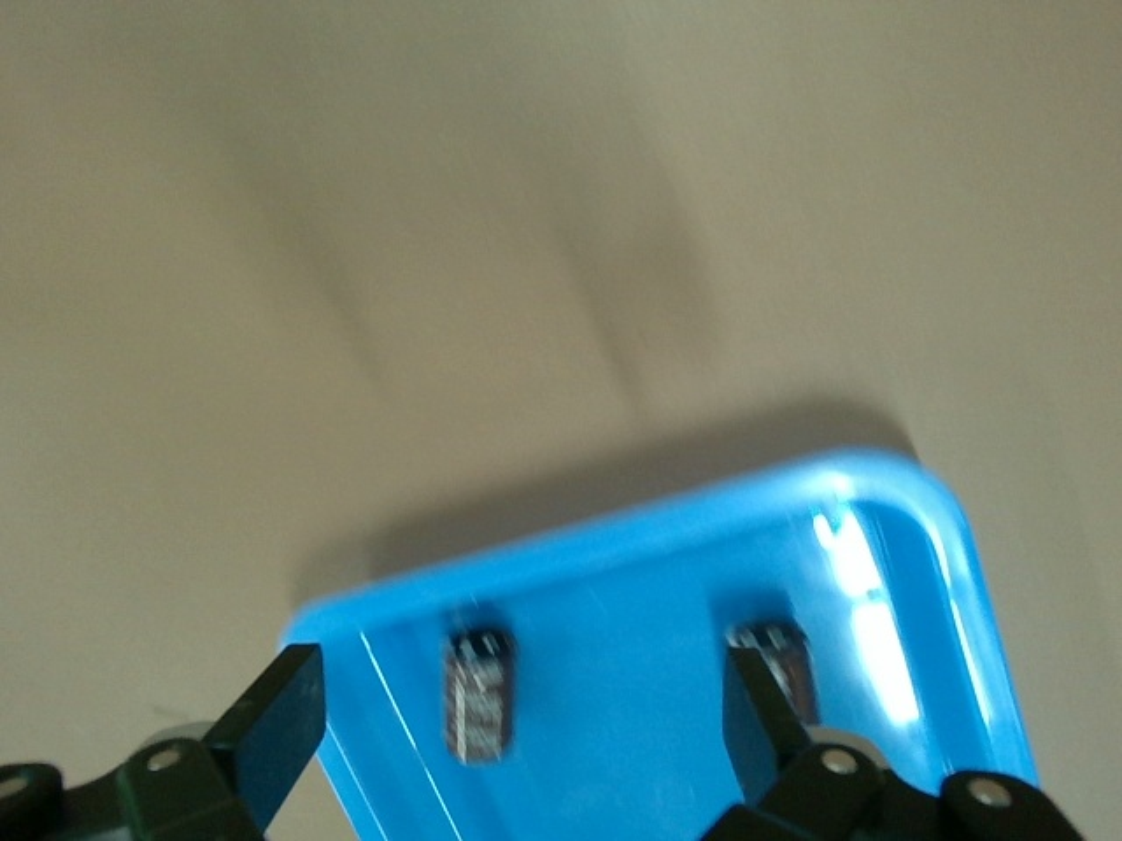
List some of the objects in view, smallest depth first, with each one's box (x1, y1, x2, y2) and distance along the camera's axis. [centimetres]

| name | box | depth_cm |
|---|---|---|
| black cylindrical object | [444, 629, 515, 764] | 26.1 |
| blue plastic tray | [286, 450, 1036, 841] | 27.1 |

